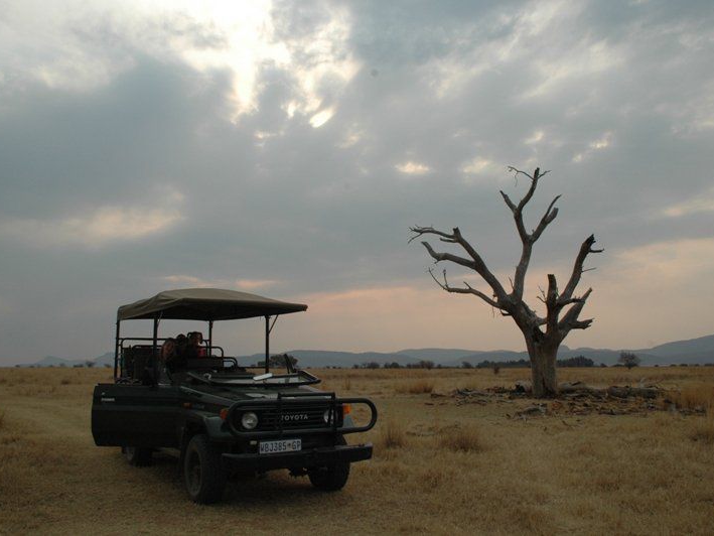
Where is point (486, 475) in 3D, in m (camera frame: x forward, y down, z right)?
(9.01, 2.93, 1.84)

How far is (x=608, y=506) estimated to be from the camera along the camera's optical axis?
7348 millimetres

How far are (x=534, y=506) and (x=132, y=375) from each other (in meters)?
6.25

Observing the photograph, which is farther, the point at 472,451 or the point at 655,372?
the point at 655,372

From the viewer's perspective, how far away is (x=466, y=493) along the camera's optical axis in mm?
7941

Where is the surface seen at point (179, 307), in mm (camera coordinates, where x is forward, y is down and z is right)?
(10038, 630, -2794)

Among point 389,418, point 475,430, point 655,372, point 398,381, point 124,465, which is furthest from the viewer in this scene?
point 655,372

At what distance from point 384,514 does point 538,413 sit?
10.5 m

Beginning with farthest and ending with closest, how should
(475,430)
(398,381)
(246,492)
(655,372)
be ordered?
1. (655,372)
2. (398,381)
3. (475,430)
4. (246,492)

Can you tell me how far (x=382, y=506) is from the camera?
7479 mm

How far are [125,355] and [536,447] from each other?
7249 millimetres

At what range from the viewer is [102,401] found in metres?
8.87

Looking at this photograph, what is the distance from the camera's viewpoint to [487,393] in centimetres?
2366

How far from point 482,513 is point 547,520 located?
70 cm

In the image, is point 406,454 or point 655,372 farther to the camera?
point 655,372

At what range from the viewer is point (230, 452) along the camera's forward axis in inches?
284

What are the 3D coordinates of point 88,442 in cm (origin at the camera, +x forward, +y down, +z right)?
(1221, 335, -515)

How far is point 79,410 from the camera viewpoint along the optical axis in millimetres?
19175

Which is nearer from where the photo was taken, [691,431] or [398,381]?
[691,431]

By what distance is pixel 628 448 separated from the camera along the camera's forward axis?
10.6m

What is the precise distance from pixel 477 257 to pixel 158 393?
52.2 feet

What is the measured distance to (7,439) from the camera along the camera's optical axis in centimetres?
1173

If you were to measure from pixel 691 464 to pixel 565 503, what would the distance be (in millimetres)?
2927
